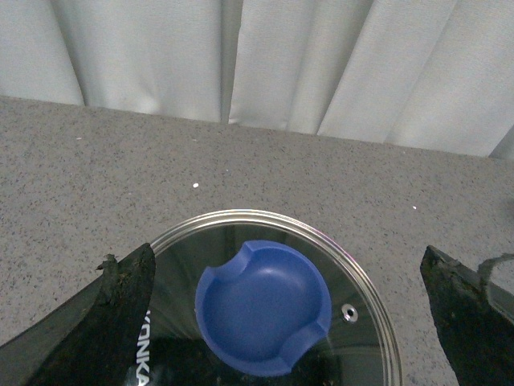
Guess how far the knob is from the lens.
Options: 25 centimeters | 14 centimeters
14 centimeters
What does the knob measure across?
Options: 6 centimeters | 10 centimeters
6 centimeters
